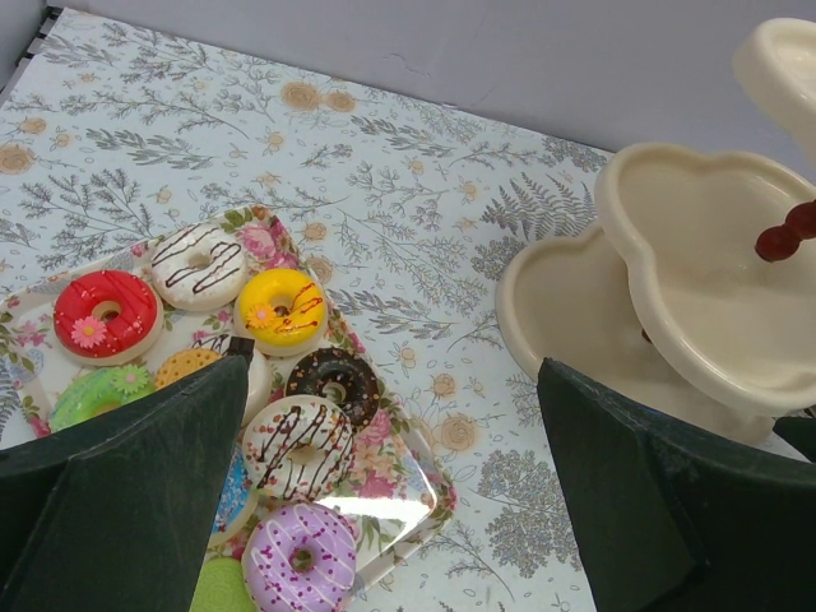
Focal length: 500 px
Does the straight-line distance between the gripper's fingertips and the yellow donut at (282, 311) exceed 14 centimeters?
Yes.
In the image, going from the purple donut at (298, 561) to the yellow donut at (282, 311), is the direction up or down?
Up.
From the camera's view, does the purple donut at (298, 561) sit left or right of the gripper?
Left.
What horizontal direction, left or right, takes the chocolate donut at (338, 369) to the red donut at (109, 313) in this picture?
Left.
